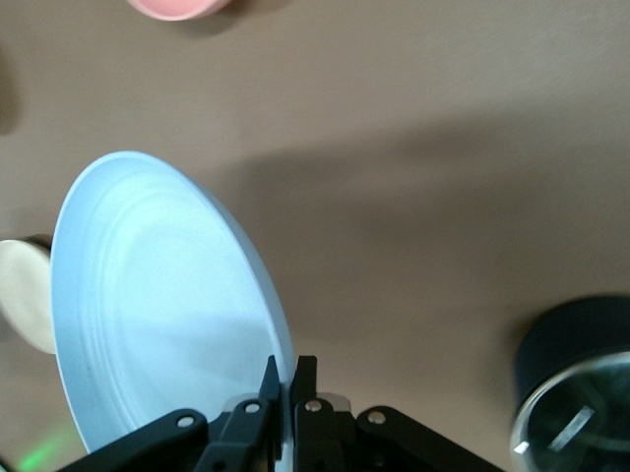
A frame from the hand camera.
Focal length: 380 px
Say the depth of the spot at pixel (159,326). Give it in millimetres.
219 mm

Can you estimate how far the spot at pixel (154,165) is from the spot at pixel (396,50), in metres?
0.232 m

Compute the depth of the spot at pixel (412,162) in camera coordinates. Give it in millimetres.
334 mm

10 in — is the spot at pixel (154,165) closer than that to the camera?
yes

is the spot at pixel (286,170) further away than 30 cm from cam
yes

